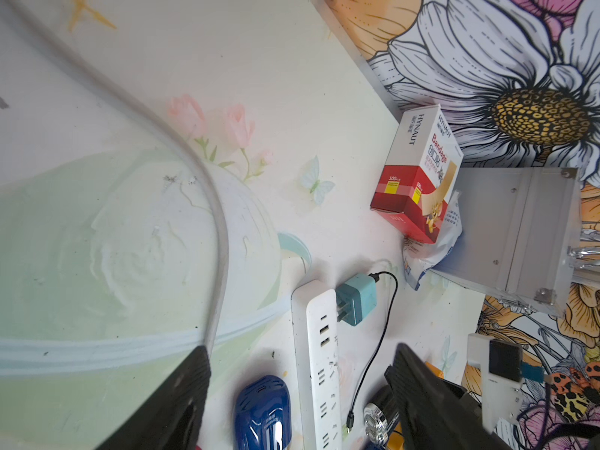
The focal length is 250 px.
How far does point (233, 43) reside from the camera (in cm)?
18.4

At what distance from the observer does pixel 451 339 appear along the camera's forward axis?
1.889ft

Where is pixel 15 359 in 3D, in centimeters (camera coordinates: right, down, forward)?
(-15.6, 6.9, 14.3)

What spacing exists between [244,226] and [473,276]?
0.316m

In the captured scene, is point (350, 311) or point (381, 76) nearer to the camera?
point (350, 311)

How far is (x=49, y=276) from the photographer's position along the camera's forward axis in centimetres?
14.5

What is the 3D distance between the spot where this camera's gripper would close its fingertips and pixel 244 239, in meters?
0.133

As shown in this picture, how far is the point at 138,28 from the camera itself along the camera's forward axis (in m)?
0.150

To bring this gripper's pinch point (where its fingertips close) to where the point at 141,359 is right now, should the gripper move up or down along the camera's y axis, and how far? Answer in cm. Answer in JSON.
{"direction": "down", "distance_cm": 4.0}

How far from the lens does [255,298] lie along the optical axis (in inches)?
9.12

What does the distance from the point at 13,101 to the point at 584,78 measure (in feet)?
1.336

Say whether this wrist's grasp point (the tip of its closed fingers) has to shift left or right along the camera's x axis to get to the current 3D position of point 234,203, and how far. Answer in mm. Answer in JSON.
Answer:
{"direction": "left", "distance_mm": 54}

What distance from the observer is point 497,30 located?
20.8 cm

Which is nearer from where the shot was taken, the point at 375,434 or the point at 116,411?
the point at 116,411

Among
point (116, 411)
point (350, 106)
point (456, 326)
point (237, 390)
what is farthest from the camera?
point (456, 326)

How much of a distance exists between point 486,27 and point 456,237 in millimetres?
231

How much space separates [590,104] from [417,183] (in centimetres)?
16.4

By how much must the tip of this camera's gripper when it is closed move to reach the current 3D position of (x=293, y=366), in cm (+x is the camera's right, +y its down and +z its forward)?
(-0.9, 9.4, 17.9)

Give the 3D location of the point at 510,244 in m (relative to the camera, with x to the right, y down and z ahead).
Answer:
(0.270, 0.023, 0.318)

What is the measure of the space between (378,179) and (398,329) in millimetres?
240

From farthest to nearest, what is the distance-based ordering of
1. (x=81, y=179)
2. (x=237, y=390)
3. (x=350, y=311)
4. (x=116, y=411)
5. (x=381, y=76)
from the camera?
1. (x=381, y=76)
2. (x=350, y=311)
3. (x=237, y=390)
4. (x=116, y=411)
5. (x=81, y=179)

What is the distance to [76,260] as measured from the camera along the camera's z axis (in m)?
0.151

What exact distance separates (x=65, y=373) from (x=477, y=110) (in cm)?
43.7

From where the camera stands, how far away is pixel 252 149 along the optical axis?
0.207 m

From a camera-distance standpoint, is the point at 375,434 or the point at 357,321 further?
the point at 375,434

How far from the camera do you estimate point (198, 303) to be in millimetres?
200

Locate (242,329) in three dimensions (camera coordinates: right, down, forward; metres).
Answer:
(-0.051, 0.087, 0.228)
